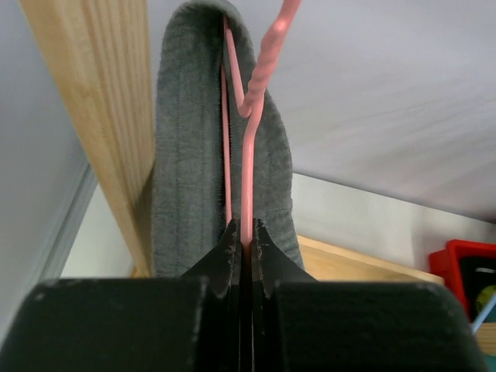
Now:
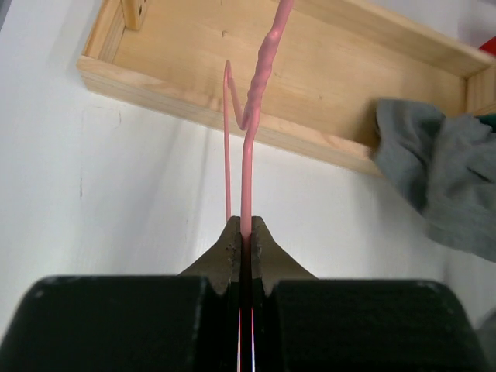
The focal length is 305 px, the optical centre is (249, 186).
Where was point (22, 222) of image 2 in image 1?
out of view
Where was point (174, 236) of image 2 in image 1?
out of view
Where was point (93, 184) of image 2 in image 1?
out of view
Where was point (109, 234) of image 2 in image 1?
out of view
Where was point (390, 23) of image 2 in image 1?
[349, 259]
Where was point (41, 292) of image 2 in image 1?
on the gripper
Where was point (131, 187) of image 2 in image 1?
out of view
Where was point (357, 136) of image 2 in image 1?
hidden
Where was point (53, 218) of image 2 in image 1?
out of view
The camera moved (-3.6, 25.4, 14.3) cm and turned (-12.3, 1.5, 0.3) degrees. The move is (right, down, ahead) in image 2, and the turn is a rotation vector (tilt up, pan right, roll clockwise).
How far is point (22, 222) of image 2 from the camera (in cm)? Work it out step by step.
Match in image 1: out of view, so can't triangulate
Depth by eye ≈ 32.3 cm
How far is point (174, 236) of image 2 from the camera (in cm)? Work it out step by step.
Match in image 1: out of view, so can't triangulate
Depth by eye ≈ 35.9 cm
